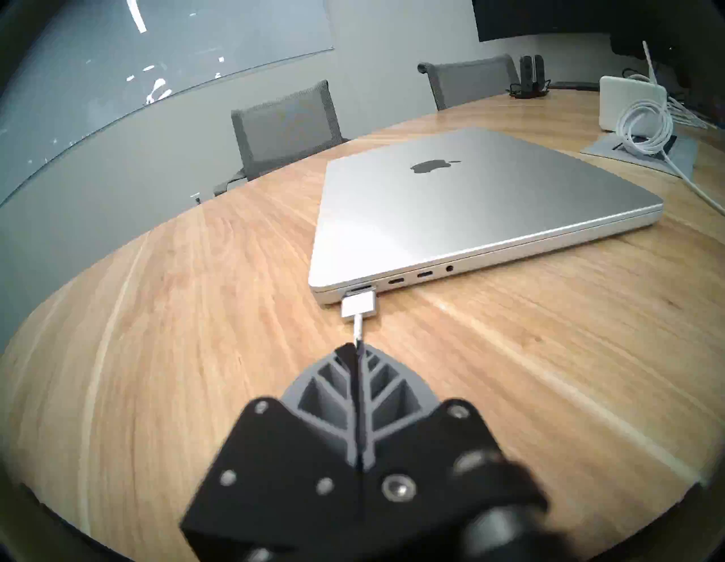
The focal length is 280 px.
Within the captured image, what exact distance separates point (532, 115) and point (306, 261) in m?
0.522

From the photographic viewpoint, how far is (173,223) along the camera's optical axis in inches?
16.88

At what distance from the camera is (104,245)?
1.723m

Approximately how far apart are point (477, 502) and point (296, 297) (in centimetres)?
14.3

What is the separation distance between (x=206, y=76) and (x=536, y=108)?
2140 millimetres

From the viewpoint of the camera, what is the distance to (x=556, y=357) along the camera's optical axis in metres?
0.096

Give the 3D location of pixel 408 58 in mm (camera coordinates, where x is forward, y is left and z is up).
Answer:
(1553, -299, 1378)

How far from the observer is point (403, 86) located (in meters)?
2.033

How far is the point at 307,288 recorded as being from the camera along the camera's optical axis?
174mm

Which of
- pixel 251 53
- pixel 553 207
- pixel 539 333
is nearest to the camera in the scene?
pixel 539 333

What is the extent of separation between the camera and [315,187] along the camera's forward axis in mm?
364

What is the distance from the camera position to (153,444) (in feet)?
0.344

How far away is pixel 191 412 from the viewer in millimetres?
116

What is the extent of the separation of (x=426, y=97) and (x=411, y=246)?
8.031ft

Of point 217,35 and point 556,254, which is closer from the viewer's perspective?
point 556,254

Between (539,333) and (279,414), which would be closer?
(279,414)

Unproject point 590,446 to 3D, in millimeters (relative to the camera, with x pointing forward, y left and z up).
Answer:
(68, -70, -51)
